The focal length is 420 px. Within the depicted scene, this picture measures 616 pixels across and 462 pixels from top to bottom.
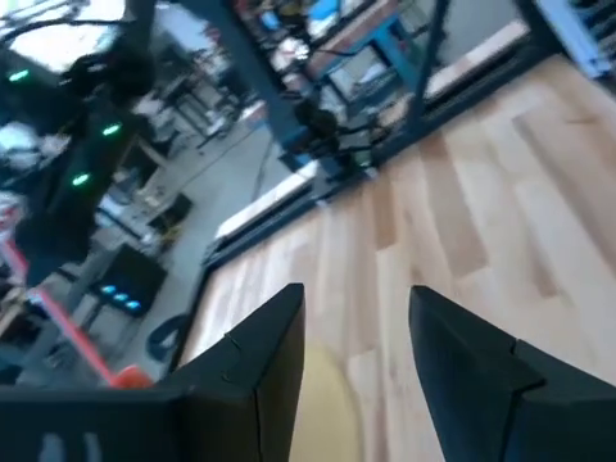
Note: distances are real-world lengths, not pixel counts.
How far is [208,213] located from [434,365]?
14.469 ft

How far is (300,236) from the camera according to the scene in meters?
0.74

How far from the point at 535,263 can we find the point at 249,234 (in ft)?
1.94

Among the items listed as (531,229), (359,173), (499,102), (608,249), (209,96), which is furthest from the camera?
(209,96)

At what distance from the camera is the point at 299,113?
659mm

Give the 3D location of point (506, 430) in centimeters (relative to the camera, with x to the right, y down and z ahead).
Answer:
(3.0, 3.0, 6.0)

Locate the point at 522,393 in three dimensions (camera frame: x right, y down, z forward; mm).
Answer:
(30, 23, 56)

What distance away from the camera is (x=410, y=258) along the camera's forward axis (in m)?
0.51

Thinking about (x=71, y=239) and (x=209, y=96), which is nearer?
(x=71, y=239)

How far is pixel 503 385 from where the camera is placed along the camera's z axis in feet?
0.20

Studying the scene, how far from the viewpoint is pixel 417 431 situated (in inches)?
14.00

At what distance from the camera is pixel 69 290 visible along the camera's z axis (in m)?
3.60

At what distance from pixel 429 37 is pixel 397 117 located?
7.19 inches

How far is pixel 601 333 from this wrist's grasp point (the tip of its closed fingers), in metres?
0.29

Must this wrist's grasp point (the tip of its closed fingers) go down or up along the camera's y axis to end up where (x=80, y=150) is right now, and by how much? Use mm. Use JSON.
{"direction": "up", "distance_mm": 98}

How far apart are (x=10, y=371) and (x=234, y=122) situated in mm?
3761

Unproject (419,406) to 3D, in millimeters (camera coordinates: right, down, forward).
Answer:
(101, 159, 370)

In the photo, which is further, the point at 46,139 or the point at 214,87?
the point at 214,87

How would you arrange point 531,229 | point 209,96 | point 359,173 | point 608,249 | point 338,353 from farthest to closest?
point 209,96 → point 359,173 → point 338,353 → point 531,229 → point 608,249

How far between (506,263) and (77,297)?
12.584 feet

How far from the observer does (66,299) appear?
11.546 feet

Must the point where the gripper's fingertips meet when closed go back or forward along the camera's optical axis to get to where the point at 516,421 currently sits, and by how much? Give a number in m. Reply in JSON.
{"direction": "back", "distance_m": 0.052}

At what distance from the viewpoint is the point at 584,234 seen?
369mm

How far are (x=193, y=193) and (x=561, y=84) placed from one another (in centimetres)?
504.5

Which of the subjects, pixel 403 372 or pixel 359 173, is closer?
pixel 403 372

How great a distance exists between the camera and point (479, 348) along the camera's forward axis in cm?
6.9

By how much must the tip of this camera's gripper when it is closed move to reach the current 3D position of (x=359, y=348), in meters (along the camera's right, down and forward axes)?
(0.044, 0.113, 0.360)
